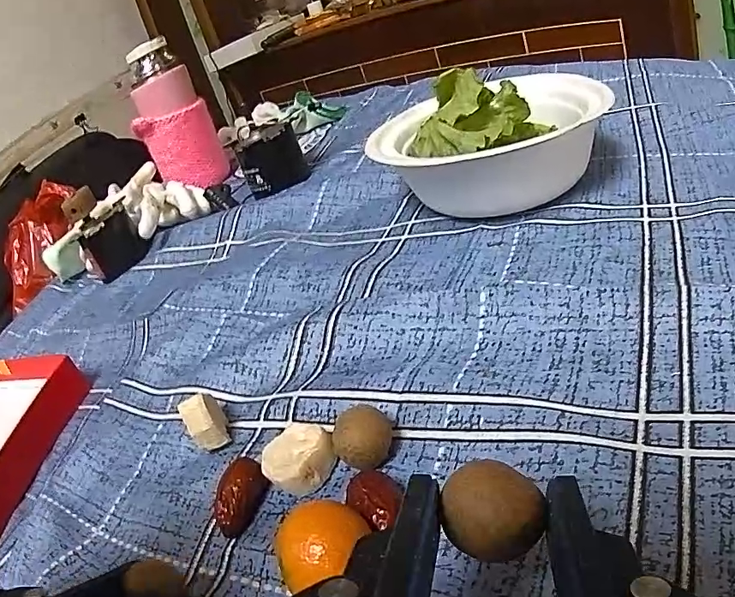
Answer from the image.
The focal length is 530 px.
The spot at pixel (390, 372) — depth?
8.6 inches
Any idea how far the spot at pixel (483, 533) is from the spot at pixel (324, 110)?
21.8 inches
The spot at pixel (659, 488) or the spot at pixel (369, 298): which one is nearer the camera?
the spot at pixel (659, 488)
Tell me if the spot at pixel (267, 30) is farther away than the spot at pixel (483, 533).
yes
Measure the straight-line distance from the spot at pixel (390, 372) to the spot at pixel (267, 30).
52.3 inches
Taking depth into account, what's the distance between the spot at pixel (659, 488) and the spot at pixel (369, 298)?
6.7 inches
